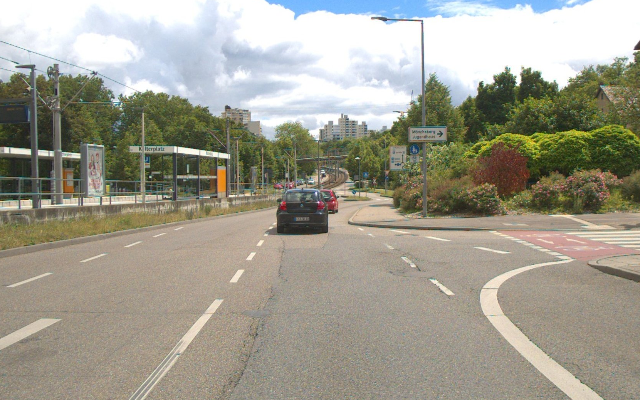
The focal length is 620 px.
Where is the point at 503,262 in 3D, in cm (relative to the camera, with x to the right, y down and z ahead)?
(374, 121, 1267)

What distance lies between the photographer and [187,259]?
43.6 feet

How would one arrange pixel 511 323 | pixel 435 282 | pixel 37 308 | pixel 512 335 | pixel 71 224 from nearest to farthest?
1. pixel 512 335
2. pixel 511 323
3. pixel 37 308
4. pixel 435 282
5. pixel 71 224

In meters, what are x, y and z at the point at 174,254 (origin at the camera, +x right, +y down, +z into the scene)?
(-3.32, 1.18, 14.29)

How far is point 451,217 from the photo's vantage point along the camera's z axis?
83.1 ft

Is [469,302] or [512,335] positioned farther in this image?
[469,302]

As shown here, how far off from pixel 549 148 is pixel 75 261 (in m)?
29.8

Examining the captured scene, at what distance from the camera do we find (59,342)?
6.24m

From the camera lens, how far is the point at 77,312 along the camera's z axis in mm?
7626

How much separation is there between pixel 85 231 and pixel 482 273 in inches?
462

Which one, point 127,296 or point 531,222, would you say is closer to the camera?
point 127,296

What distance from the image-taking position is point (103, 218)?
76.1ft

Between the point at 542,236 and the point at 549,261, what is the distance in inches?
228

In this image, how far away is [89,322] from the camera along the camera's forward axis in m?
7.18

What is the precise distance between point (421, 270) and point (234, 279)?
3.63 m

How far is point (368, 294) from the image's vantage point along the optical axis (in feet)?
30.3

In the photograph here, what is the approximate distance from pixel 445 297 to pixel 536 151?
29.8 metres

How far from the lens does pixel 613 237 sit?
17211 millimetres

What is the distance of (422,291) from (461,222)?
14.0 m

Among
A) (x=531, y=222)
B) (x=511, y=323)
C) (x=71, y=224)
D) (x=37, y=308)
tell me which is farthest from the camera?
(x=531, y=222)

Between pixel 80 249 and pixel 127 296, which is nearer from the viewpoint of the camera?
pixel 127 296

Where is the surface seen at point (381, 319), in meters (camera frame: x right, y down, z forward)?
(0.74, 1.36, 7.48)

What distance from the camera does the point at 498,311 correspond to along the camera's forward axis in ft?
26.1
